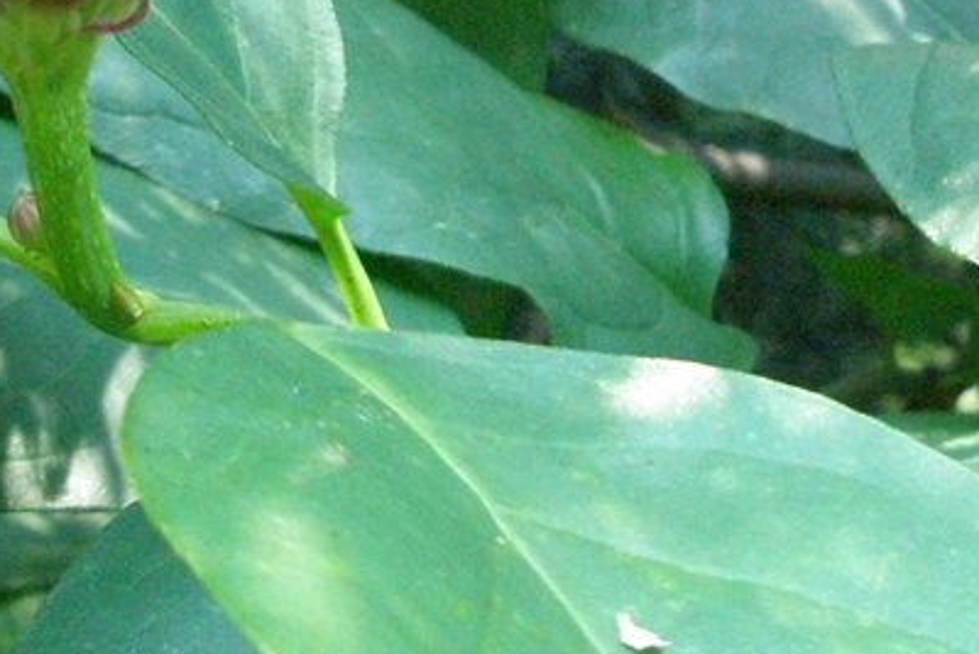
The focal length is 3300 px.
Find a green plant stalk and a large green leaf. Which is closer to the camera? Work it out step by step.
Green plant stalk: pixel (59, 155), depth ≈ 22.9 cm
Large green leaf: pixel (392, 128), depth ≈ 28.6 cm
Depths: 22.9 < 28.6
Closer: green plant stalk
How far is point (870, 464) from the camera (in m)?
0.222
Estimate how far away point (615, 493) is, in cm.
21.4
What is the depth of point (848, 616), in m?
0.210
